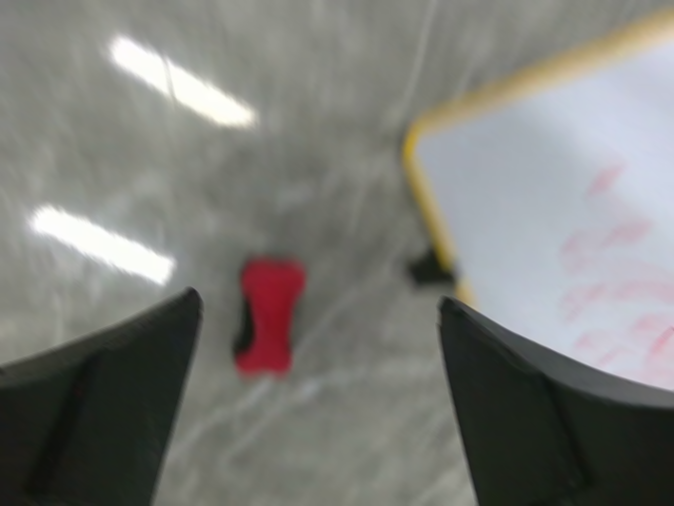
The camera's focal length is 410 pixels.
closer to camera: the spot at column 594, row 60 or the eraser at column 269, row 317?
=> The spot at column 594, row 60, I think.
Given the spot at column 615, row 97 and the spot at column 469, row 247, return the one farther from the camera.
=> The spot at column 469, row 247 lies farther out.
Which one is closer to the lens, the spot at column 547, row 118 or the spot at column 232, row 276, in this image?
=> Should be the spot at column 547, row 118.
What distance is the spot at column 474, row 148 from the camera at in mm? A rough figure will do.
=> I'd say 231 millimeters.
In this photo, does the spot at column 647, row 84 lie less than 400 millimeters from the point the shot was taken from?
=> Yes
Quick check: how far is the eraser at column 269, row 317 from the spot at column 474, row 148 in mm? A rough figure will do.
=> Somewhere around 155 millimeters.
